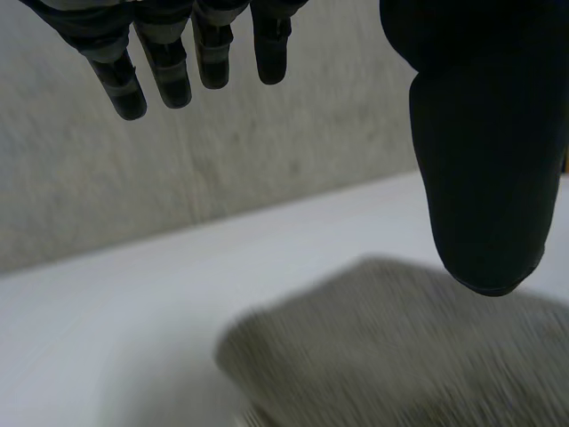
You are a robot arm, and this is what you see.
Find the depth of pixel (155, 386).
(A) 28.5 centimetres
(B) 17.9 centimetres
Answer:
A
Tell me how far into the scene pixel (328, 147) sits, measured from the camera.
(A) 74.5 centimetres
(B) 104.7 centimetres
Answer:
A
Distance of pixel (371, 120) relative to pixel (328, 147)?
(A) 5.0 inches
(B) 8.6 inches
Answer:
A
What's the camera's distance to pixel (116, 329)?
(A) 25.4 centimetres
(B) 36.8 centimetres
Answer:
B
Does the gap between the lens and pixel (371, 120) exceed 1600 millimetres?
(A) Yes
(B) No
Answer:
B
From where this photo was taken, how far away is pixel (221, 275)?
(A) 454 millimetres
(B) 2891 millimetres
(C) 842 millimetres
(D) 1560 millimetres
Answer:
A
